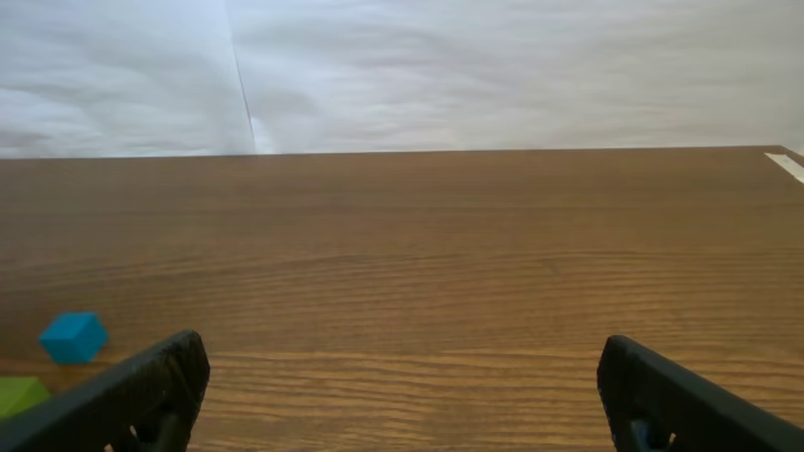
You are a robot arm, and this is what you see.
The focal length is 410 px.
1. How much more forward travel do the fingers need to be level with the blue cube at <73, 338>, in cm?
14.8
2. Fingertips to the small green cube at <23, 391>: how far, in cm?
29.5
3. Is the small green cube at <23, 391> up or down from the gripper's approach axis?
down
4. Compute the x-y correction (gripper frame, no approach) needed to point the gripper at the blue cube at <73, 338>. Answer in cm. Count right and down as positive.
(-24.3, 13.8)
